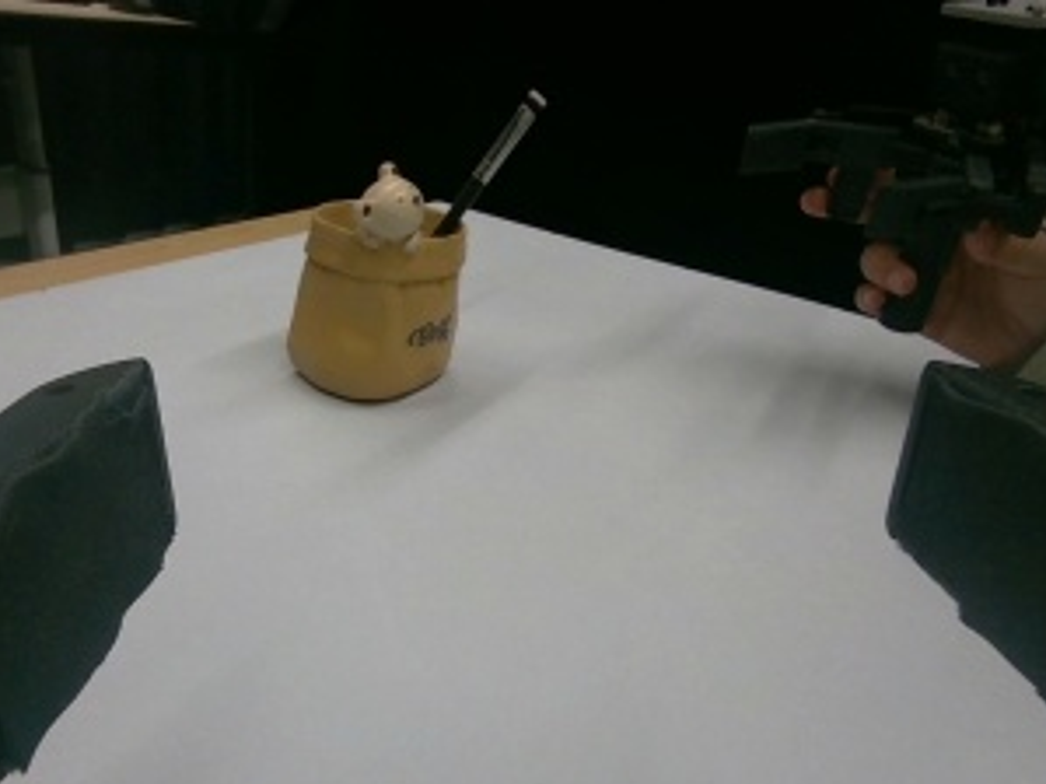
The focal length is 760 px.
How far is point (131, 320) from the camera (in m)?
0.413
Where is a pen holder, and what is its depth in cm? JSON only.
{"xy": [369, 341], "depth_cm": 34.5}
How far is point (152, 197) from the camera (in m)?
2.272
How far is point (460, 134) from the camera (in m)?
0.977
